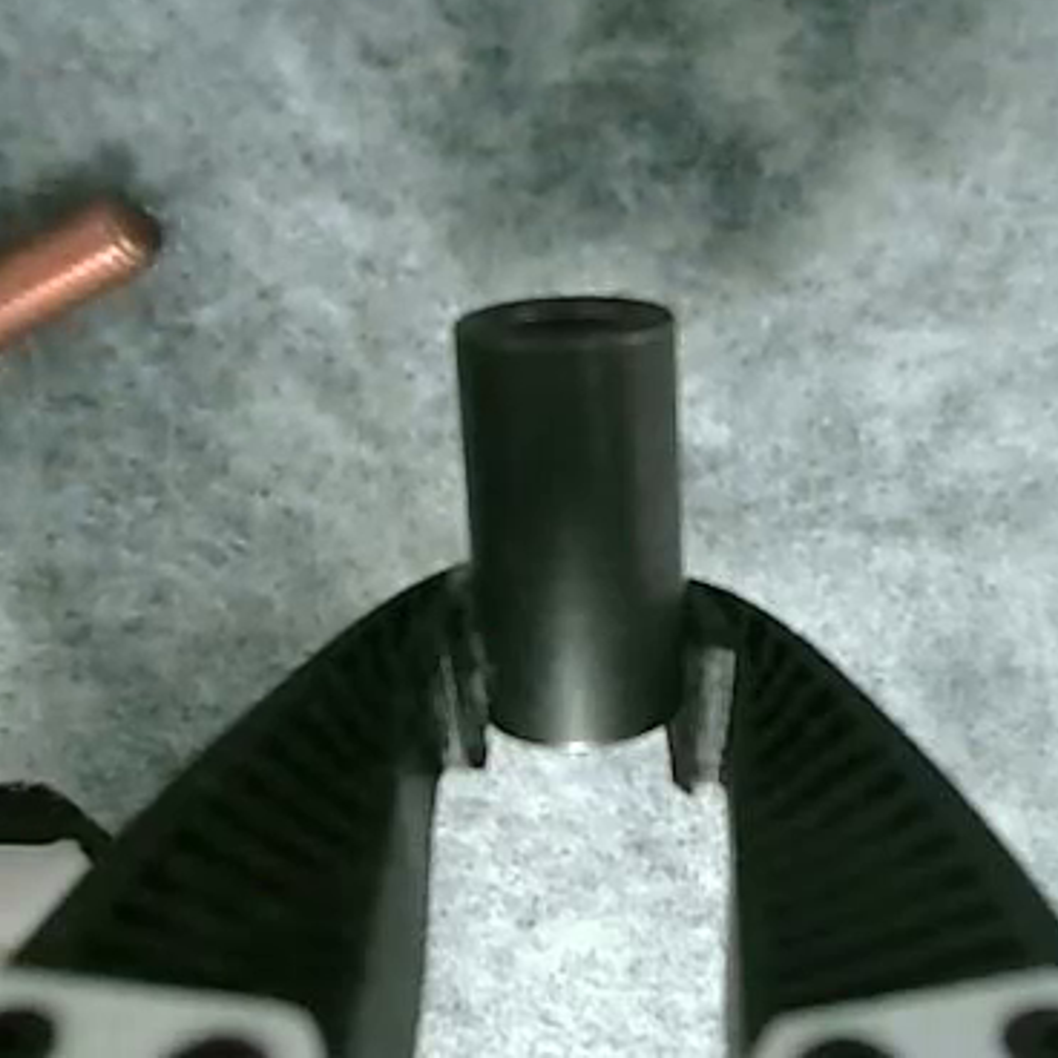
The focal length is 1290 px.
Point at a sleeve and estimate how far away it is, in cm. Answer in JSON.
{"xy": [567, 501], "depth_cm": 10.9}
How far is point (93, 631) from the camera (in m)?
0.164
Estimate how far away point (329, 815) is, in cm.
9.3
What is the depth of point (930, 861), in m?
0.090
